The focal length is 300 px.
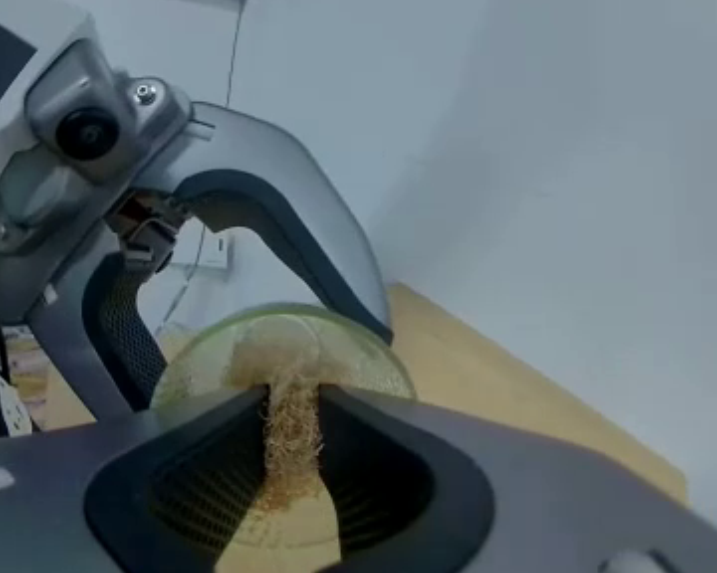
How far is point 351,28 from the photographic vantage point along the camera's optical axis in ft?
1.867

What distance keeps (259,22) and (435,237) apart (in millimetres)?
946

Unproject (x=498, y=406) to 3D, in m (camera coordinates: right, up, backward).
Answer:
(0.197, -0.168, -0.411)

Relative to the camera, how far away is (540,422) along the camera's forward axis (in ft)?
1.285

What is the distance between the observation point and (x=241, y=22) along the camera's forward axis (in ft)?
2.385

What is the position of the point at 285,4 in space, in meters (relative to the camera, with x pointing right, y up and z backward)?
(-0.188, 0.893, -0.693)

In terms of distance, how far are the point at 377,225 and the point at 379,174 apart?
11.3cm

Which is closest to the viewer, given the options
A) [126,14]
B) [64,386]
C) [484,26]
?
[64,386]

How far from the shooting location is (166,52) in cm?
64.7

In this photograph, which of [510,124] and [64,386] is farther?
[510,124]

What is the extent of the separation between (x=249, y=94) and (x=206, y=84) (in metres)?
0.165

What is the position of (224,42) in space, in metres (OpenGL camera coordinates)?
(-0.416, 0.811, -0.734)

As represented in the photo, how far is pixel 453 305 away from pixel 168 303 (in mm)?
1112

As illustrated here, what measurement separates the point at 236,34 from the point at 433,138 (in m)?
0.810

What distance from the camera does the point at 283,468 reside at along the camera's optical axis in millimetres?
109

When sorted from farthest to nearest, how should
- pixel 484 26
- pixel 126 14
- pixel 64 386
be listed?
pixel 126 14, pixel 484 26, pixel 64 386

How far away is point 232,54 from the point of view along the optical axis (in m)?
0.773

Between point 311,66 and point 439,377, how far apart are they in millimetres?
803

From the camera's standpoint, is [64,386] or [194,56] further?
[194,56]

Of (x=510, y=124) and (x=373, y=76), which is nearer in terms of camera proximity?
(x=510, y=124)

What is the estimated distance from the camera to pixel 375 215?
26.09 inches

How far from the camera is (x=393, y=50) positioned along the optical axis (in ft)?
1.700

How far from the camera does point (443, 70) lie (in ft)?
1.528
